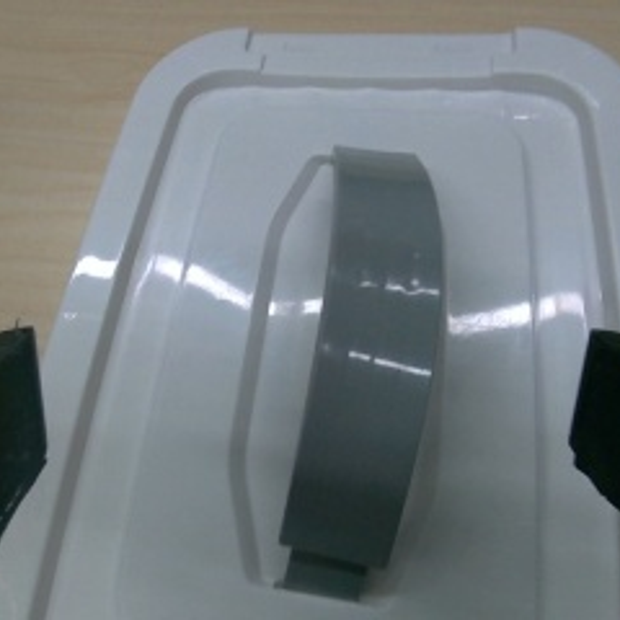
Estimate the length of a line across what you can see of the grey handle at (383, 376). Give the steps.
Actual size ≈ 2.3 cm
Endpoints: (314, 367), (429, 383)
Size in pixels = √((429 - 314)² + (383 - 367)²) = 116 px
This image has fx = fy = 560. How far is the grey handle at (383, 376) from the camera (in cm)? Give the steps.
Depth = focal length × actual size / size in pixels = 560 × 2.3 / 116 = 11.1 cm
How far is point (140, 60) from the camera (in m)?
0.227
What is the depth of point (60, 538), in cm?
15.4
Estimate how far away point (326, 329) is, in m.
0.116
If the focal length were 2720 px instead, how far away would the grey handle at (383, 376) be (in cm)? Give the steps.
Depth = focal length × actual size / size in pixels = 2720 × 2.3 / 116 = 53.9 cm
